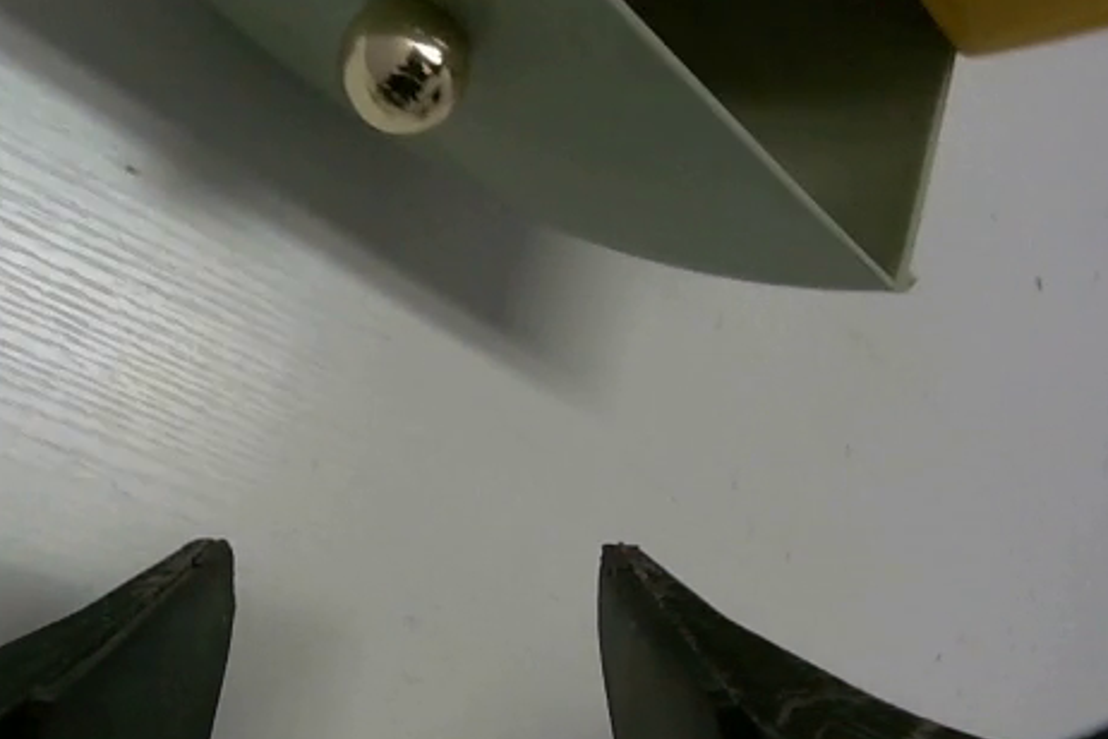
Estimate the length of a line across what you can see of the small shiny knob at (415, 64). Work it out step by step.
True span ≈ 2.2 cm
Edges: (341, 64), (466, 64)
Apparent span = 466 - 341 = 125 px
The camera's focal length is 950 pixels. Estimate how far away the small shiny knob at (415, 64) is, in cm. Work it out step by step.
Depth = focal length × true span / apparent span = 950 × 2.2 / 125 = 16.7 cm
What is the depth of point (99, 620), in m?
0.107
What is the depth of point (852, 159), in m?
0.210
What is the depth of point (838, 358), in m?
0.353
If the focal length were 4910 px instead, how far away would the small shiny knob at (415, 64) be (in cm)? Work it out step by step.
Depth = focal length × true span / apparent span = 4910 × 2.2 / 125 = 86.4 cm
